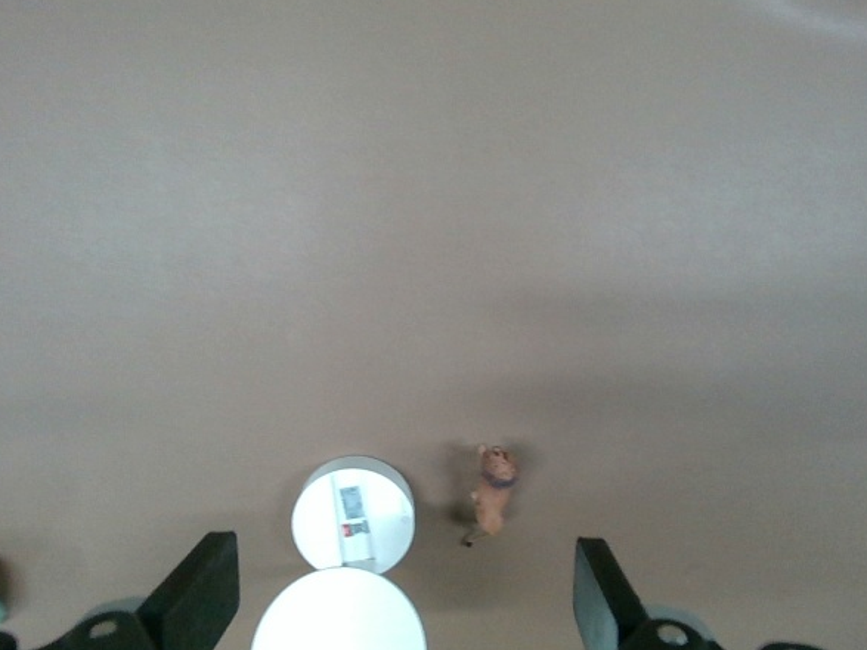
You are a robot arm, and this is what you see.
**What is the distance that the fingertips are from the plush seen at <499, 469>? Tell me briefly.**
approx 375 millimetres

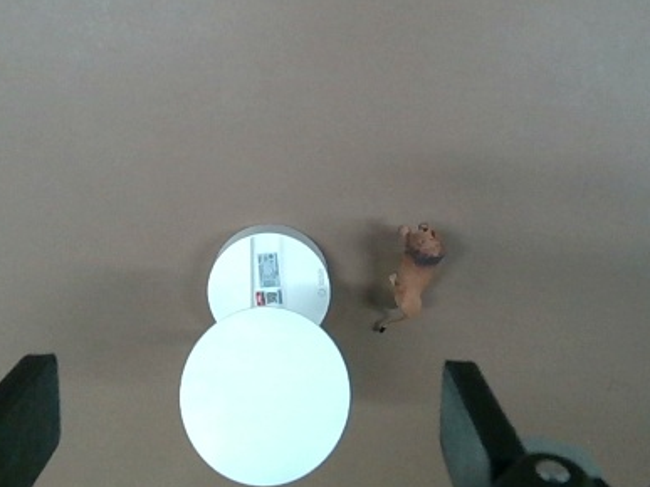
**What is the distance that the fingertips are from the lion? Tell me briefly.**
approx 444 millimetres

